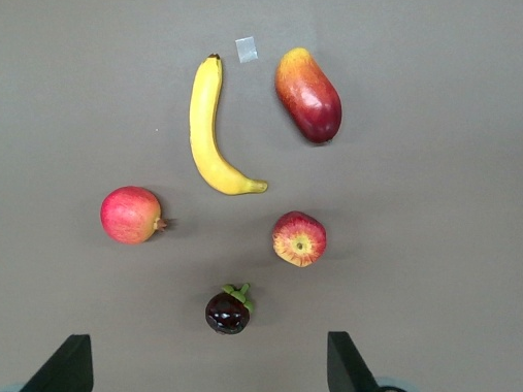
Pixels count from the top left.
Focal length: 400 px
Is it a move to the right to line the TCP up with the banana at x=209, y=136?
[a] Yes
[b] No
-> [b]
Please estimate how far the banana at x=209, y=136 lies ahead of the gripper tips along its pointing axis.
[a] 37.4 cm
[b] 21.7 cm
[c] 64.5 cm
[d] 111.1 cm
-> [a]
